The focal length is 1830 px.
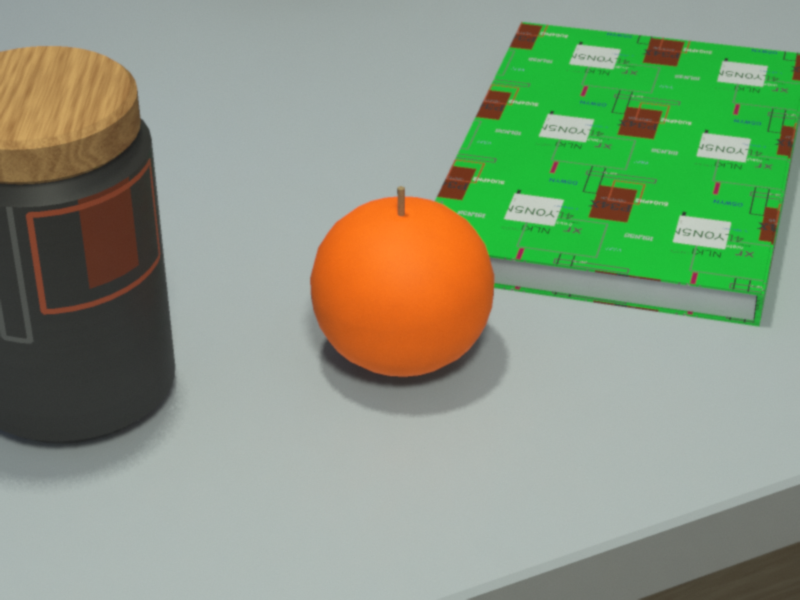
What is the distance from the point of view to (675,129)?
0.732m

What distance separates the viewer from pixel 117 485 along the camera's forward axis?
22.87 inches

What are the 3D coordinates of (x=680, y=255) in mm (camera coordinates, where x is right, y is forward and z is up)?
(101, 658, 16)

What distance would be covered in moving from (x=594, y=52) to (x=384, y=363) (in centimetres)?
24.1

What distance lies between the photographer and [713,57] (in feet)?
2.564

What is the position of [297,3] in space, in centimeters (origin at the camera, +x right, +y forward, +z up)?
(-4.8, 86.1, 14.0)

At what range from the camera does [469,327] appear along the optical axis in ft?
1.976

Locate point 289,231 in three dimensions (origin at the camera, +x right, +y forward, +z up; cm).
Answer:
(-4.2, 70.1, 2.6)

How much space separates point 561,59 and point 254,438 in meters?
0.263

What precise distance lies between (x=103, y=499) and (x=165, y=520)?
2.3cm

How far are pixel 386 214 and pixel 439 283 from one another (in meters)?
0.031

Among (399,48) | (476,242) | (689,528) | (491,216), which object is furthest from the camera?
(399,48)

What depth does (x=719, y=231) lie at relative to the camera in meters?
0.671

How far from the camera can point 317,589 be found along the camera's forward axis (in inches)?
21.33

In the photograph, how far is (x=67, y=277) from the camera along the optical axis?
1.820 ft

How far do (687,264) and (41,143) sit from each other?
0.243m

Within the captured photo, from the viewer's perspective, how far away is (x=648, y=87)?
0.761m

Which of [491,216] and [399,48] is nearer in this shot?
[491,216]

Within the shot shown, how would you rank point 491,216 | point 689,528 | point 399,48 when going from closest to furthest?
1. point 689,528
2. point 491,216
3. point 399,48

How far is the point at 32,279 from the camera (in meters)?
0.553

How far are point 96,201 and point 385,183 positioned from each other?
20.2cm

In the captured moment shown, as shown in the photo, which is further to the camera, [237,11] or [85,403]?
[237,11]

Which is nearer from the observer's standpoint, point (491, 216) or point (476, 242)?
point (476, 242)
